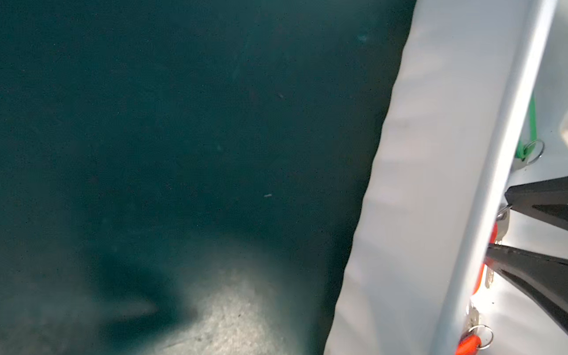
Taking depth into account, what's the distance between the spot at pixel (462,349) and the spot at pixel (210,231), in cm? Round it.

about 17 centimetres

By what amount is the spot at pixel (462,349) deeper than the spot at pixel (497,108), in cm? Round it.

about 10 centimetres

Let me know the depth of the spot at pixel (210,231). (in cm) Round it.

about 11 centimetres

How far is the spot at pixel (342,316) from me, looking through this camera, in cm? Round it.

about 11 centimetres

